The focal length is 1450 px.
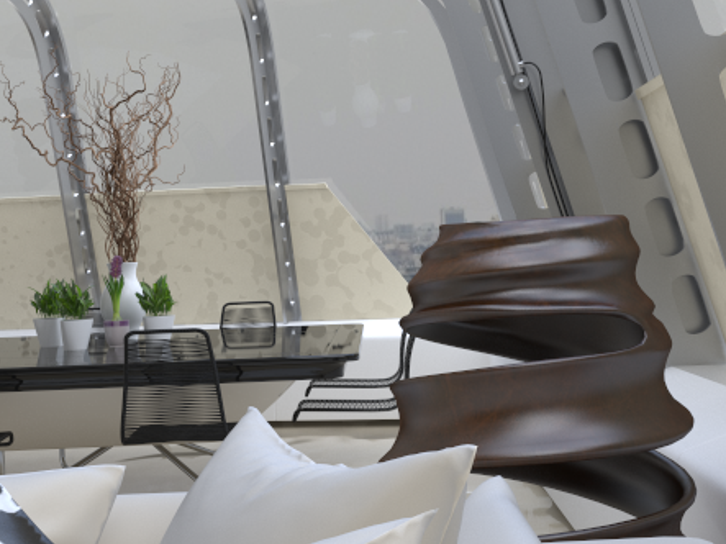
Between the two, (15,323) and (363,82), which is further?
(15,323)

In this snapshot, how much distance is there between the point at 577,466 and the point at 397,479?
1989 mm

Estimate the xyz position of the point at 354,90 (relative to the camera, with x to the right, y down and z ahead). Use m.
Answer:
(-0.06, -1.27, 10.17)

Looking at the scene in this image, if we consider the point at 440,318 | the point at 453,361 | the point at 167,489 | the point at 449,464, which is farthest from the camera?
the point at 453,361

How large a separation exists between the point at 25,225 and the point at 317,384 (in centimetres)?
367

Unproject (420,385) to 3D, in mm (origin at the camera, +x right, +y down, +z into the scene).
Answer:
(115, 228, 2911)

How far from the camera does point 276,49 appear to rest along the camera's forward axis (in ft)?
33.5

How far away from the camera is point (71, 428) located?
6.83 meters

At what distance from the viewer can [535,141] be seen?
6.76 m

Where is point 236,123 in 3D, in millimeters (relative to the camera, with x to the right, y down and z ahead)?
(-901, -1064, 10446)

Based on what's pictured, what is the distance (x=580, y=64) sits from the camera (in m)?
5.21

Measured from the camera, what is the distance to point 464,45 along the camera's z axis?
326 inches

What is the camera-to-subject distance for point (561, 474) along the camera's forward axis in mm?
3362

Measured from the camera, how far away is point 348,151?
10.3 meters

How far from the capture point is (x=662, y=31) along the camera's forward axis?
3.68 meters

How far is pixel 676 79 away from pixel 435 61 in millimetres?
6379

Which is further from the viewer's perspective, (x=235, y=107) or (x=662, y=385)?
(x=235, y=107)

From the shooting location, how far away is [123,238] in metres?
7.81

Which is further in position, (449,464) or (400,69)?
(400,69)

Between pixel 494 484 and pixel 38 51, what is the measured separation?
8859 millimetres

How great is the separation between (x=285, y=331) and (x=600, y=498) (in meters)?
5.24

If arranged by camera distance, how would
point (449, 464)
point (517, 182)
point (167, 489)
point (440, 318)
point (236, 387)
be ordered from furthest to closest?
point (517, 182) → point (167, 489) → point (236, 387) → point (440, 318) → point (449, 464)

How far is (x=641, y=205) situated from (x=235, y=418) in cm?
243
